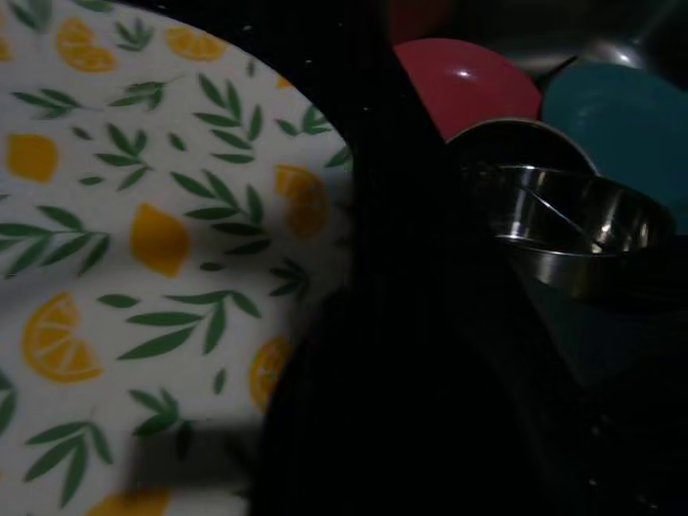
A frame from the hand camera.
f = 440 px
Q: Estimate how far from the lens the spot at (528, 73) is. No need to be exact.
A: 49 centimetres.
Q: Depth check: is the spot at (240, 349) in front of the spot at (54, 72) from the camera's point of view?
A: Yes.
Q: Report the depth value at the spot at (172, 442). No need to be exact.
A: 8 centimetres.
